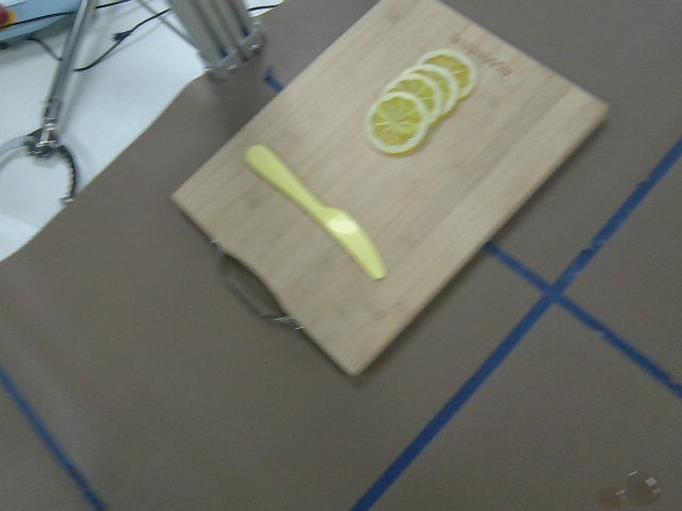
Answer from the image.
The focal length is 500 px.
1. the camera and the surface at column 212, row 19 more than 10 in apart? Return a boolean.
true
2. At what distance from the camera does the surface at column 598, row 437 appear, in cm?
approximately 37.1 cm
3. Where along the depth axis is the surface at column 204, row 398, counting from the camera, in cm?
approximately 43.3 cm
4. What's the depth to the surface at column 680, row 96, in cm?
approximately 43.2 cm
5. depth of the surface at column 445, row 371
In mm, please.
approximately 404 mm
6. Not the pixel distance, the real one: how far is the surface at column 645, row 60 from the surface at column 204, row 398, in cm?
approximately 49.8 cm
